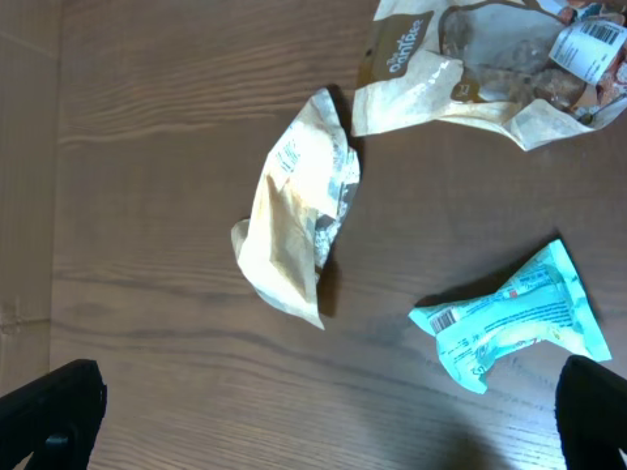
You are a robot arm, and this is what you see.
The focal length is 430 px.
Looking through the camera, the spot at pixel x=241, y=149 is about 46.6 centimeters away.
In camera coordinates, the cream packet at x=299, y=208 has a depth of 40.0 centimeters.
Of the spot at pixel x=284, y=84 and the spot at pixel x=587, y=229, the lower depth value goes to the spot at pixel x=587, y=229.
The distance from the camera to the spot at pixel x=399, y=76 comes out to 34.8 centimeters.
The spot at pixel x=310, y=24 appears at a camera distance of 43.3 centimeters.
The Euclidean distance from the cream packet at x=299, y=208 to the spot at pixel x=587, y=229 measures 23.4 centimeters.
Measured from the camera, the spot at pixel x=175, y=75 is 51.2 centimeters away.
